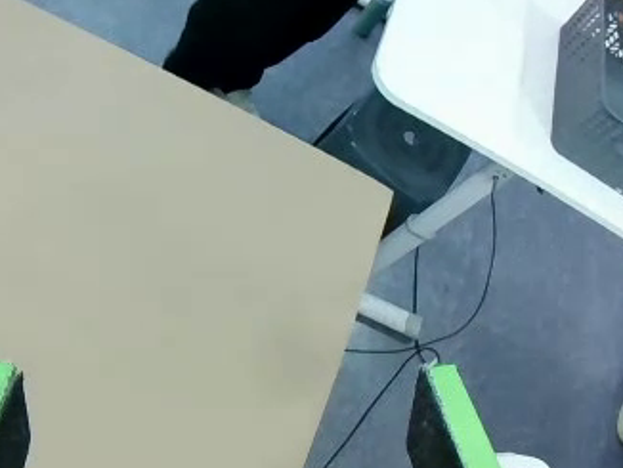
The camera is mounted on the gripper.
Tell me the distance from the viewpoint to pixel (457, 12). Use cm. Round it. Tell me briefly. 102 cm from the camera.
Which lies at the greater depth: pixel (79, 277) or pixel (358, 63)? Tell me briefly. Pixel (358, 63) is further away.
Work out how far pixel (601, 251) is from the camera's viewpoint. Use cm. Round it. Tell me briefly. 219 cm.
